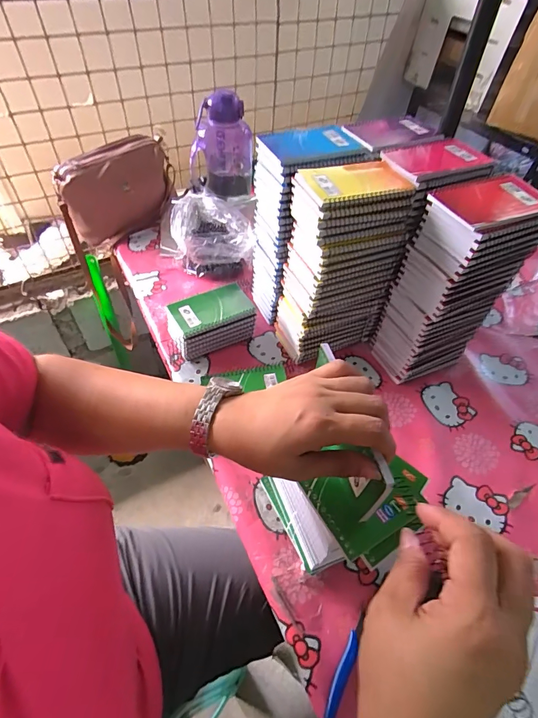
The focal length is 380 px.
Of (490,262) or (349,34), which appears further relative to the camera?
(349,34)

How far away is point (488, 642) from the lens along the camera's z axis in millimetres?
165

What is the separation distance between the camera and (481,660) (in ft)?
0.54

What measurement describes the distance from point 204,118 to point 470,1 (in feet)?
2.35

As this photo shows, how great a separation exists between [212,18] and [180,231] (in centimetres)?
47.6

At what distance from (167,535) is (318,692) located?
0.24m

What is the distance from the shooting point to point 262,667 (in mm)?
925

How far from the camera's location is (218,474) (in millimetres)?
519

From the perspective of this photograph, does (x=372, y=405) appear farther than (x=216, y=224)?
No

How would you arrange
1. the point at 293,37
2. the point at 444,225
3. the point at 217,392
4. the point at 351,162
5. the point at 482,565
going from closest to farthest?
the point at 482,565 < the point at 217,392 < the point at 444,225 < the point at 351,162 < the point at 293,37

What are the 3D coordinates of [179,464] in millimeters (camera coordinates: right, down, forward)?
(-304, 359, 1248)

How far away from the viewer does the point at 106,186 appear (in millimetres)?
812

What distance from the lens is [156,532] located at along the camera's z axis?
49.0 centimetres

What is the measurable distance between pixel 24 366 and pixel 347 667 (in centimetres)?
43.8

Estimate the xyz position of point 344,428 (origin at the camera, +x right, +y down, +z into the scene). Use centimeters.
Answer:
(5.0, 4.7, 25.0)

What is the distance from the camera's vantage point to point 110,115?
2.768 feet

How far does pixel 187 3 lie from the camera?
0.78 meters

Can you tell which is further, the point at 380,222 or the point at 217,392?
the point at 380,222

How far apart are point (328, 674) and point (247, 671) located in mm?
727

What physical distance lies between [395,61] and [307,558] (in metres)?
1.26

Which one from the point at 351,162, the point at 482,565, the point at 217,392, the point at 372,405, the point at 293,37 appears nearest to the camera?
the point at 482,565

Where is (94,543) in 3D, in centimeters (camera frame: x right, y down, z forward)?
(-11.7, 12.4, 24.5)

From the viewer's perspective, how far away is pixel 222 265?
29.96 inches
